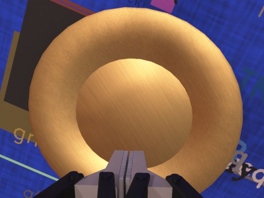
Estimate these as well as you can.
Q1. Find the distance between the plate at (x=136, y=97) and the camera. Answer in centimetres. Use a full sentence.
A1. The plate at (x=136, y=97) lies at roughly 25.5 centimetres from the camera.

Q2. need distance the plate at (x=136, y=97) to pixel (x=78, y=11)
Answer in centimetres. Use a full sentence.
A2. The distance of the plate at (x=136, y=97) from pixel (x=78, y=11) is about 10.7 centimetres.

Q3. From this vantage point, how far off is pixel (x=78, y=11)? Answer in centimetres. Use a full sentence.
A3. Seen from the camera, pixel (x=78, y=11) lies at a depth of 24.2 centimetres.

Q4. the depth at pixel (x=115, y=86)? Answer in centimetres. Use a full sentence.
A4. The z-distance from the camera to pixel (x=115, y=86) is 25.5 centimetres.

Q5. Using depth, how far is pixel (x=163, y=148) from pixel (x=102, y=64)? Answer in centimetres. Use a full sentence.
A5. In the real scene, pixel (x=163, y=148) and pixel (x=102, y=64) are separated by 11.7 centimetres, point to point.

